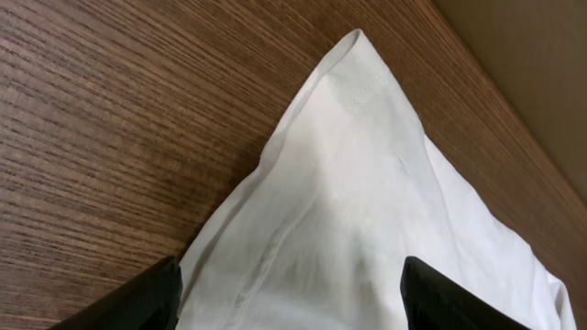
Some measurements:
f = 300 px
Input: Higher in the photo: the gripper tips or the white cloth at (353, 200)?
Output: the white cloth at (353, 200)
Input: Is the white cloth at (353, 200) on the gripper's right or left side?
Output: right
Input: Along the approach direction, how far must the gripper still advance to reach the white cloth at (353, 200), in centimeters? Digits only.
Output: 5.7
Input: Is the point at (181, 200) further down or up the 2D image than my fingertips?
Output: up
